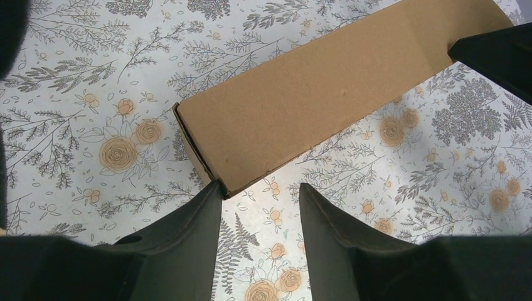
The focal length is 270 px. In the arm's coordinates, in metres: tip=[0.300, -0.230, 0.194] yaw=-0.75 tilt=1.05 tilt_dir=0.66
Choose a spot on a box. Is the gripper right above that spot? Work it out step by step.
Box: pixel (261, 117)
Where the gripper would land: (224, 192)
Offset right in the picture ≈ -0.001 m
Offset up in the picture ≈ 0.040 m
Picture right, in the arm's axes = (cos(yaw), sin(yaw)) = (cos(-0.75), sin(-0.75)) = (0.732, -0.682)
Picture up, in the arm's axes = (-sin(yaw), cos(yaw)) = (0.682, 0.732)
Move = offset right × picture right + offset up × picture up = -0.001 × (0.732, -0.682) + 0.040 × (0.682, 0.732) = (0.027, 0.030) m
Target = tip + move = (0.300, -0.230) + (0.027, 0.030) = (0.327, -0.200) m
Length of the move = √(0.027² + 0.030²) = 0.040 m
Lined up (within 0.02 m)? 0.040 ≥ 0.02, so no
